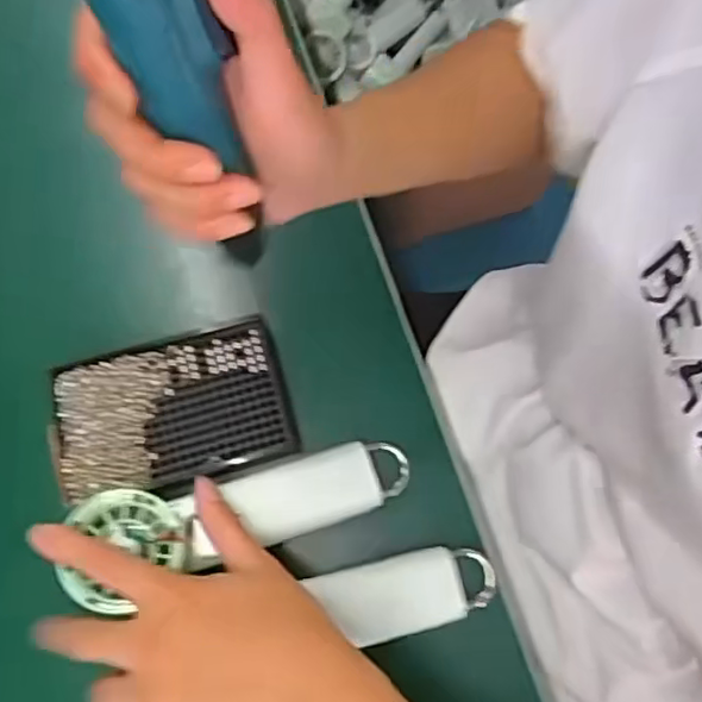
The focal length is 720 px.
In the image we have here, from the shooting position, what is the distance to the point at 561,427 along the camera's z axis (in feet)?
1.636

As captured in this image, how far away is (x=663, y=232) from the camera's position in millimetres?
346

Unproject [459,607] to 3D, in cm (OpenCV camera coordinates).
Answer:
(6.2, 14.6, 41.0)

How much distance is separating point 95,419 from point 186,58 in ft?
0.821

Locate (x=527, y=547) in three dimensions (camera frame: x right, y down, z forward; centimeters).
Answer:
(12.8, 14.2, 52.1)

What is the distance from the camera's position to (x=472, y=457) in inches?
21.21

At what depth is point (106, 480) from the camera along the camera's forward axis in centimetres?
43.0

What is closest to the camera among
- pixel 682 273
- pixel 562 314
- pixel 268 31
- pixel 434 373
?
pixel 268 31

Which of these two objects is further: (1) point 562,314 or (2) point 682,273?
(1) point 562,314

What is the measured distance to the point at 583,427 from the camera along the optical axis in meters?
0.472

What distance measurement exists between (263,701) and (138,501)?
13.1 centimetres

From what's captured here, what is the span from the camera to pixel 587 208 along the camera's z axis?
396mm

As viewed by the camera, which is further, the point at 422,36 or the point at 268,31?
the point at 422,36

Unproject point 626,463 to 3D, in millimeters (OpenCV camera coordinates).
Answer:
(165, 67, 431)

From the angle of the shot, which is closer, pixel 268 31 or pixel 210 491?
pixel 268 31

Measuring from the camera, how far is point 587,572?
0.477 meters

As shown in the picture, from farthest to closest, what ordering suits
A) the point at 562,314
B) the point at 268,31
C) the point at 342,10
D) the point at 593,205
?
the point at 342,10, the point at 562,314, the point at 593,205, the point at 268,31

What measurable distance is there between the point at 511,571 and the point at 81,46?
0.437 meters

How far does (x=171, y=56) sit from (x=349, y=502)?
263 millimetres

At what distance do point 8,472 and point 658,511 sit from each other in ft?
1.375

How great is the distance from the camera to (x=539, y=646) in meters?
0.511

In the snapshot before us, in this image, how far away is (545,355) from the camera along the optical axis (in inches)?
19.59

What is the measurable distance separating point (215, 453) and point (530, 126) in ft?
0.885
